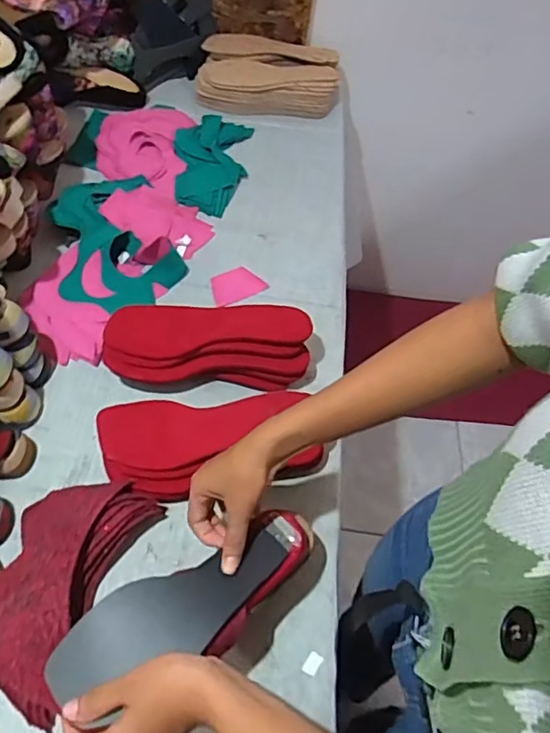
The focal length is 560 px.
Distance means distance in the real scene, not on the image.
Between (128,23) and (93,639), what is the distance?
93.9cm

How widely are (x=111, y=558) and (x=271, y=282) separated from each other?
0.407 meters

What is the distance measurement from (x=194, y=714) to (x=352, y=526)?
1.005 m

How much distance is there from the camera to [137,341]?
66.4cm

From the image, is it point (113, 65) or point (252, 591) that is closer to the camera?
point (252, 591)

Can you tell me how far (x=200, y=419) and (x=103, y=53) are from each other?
711 millimetres

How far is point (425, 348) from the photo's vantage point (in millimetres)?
441

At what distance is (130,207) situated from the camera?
0.800 metres

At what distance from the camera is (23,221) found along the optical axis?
711 mm

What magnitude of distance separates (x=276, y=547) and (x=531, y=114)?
3.496 ft

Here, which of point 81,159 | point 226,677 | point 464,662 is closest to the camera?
point 464,662

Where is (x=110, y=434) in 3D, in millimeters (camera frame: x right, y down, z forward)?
(-180, 70, 615)

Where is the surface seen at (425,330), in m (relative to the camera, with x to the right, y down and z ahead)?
(0.115, -0.031, 0.442)

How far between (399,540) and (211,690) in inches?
10.36

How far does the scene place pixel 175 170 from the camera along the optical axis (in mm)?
887

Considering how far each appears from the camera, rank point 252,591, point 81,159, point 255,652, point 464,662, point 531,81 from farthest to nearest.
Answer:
1. point 531,81
2. point 81,159
3. point 255,652
4. point 252,591
5. point 464,662

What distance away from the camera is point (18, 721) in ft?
1.784

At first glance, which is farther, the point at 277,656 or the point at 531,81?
the point at 531,81

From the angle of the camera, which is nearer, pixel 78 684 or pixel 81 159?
pixel 78 684

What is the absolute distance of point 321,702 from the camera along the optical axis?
568 millimetres

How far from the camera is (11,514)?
0.629 metres

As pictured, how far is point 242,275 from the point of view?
80.3 cm

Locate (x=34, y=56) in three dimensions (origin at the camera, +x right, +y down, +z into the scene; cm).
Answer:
(-33.7, -43.5, 71.2)
